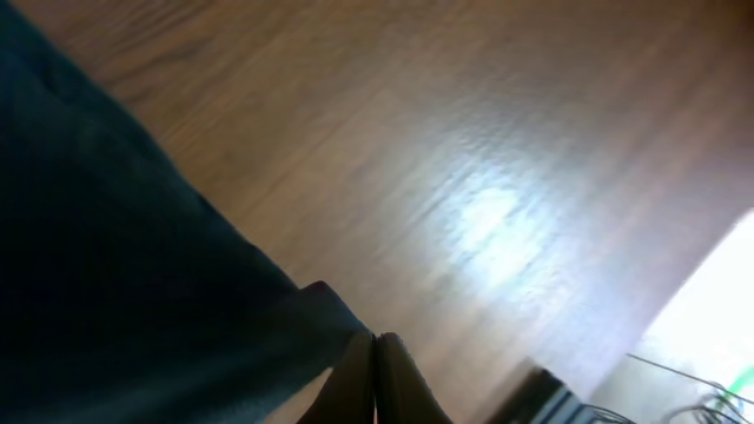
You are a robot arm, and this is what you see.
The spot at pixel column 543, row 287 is 0 millimeters above the work surface.
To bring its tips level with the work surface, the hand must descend 135 millimeters.
